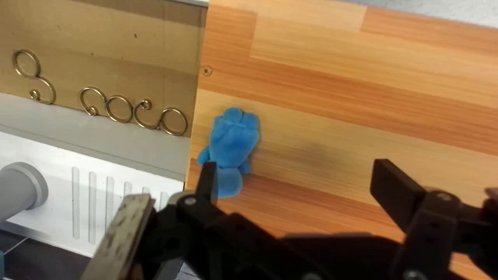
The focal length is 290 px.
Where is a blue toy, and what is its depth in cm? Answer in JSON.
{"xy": [233, 144], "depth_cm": 21.9}
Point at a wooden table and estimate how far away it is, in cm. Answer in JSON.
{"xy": [369, 105], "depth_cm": 21.0}
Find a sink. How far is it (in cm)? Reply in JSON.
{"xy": [54, 192], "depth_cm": 29.5}
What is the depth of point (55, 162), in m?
0.283
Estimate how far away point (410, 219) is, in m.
0.127
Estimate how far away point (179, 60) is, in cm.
32.1
